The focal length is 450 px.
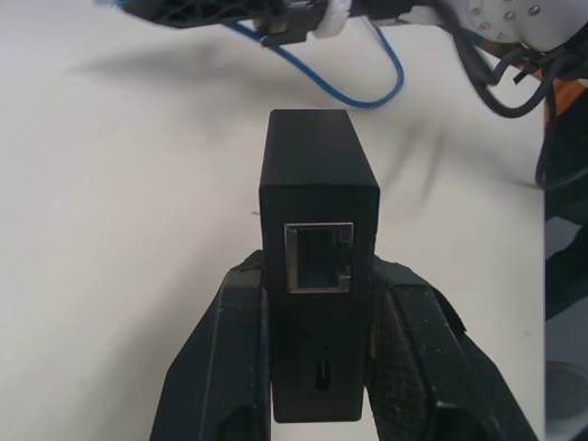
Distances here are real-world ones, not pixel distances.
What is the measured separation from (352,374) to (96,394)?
0.329 ft

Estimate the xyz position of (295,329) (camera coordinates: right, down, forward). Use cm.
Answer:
(0.0, 2.0, 8.0)

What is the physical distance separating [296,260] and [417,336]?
23 mm

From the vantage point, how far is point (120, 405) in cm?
14.3

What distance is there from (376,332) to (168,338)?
107 mm

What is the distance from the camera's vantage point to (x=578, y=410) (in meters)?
0.37

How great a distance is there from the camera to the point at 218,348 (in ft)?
0.21

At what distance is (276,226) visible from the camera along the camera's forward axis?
2.87 inches

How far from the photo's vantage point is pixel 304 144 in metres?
0.09

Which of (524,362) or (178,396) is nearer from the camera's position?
(178,396)

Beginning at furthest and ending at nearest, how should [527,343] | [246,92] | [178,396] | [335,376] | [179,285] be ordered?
[246,92] → [527,343] → [179,285] → [335,376] → [178,396]

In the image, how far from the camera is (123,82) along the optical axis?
0.846 feet

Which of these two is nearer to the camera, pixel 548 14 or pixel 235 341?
pixel 235 341

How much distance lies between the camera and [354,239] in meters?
0.07

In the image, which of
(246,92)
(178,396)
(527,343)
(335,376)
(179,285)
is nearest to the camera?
(178,396)

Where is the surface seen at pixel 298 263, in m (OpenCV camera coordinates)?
(0.001, 0.007, 0.075)

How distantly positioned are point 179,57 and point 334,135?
9.48 inches

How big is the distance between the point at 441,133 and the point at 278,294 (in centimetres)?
31.2

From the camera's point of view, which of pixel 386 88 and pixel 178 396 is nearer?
pixel 178 396

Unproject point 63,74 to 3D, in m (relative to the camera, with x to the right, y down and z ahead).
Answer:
(-0.130, -0.082, 0.245)

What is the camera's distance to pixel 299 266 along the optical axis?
7.5 cm

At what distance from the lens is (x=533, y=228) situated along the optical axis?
0.31 metres

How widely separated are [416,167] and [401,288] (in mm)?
246
